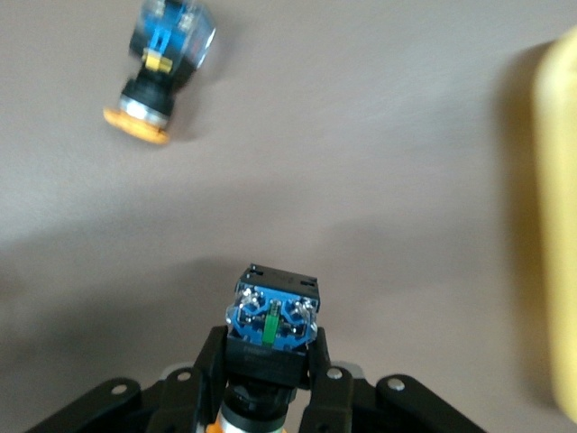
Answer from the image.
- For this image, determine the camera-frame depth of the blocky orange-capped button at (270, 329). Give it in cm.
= 13.3
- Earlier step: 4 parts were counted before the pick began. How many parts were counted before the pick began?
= There were 4 parts counted before the pick began.
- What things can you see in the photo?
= I can see two blue-and-black push-button switches with orange caps, black gripper fingers, and part of a yellow object on a grey surface.
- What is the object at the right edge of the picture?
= A yellow object with rounded corners, possibly a tray
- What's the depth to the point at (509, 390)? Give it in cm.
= 25.3
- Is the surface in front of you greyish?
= Yes, it is.
